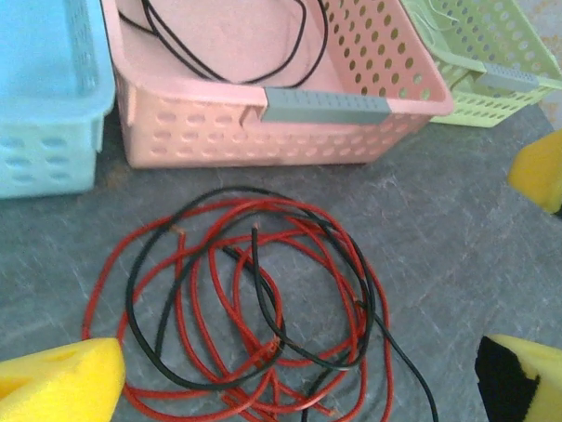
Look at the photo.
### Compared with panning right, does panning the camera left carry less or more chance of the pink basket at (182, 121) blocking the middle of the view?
more

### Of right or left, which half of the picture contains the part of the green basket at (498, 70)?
right

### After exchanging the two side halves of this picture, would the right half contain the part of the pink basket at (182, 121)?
yes

